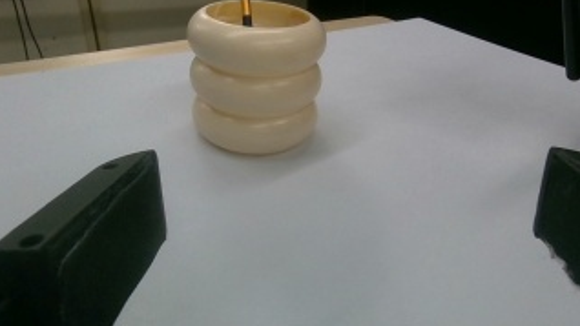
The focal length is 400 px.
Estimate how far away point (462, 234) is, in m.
0.26
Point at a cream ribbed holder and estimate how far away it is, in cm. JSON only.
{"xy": [254, 70], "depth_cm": 26.6}
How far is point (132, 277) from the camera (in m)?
0.08
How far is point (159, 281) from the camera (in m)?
0.20
